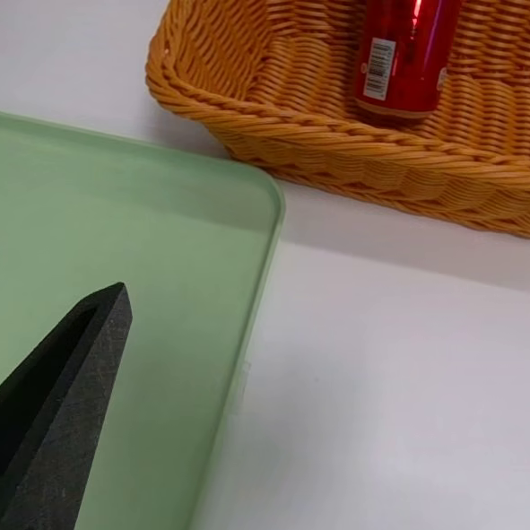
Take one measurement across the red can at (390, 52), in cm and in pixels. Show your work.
Physical size: about 5.4 cm
Edge pixels: (360, 48), (446, 62)
Size in the image = sqrt((446 - 360)^2 + (62 - 48)^2) = 87 px
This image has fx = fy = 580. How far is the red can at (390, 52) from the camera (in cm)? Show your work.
Depth = focal length * physical size / size in the image = 580 * 5.4 / 87 = 36.0 cm
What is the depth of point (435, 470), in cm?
31.1
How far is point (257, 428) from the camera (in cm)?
31.5
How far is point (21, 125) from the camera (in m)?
0.387
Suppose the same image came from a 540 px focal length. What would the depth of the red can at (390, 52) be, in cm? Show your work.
Depth = focal length * physical size / size in the image = 540 * 5.4 / 87 = 33.5 cm
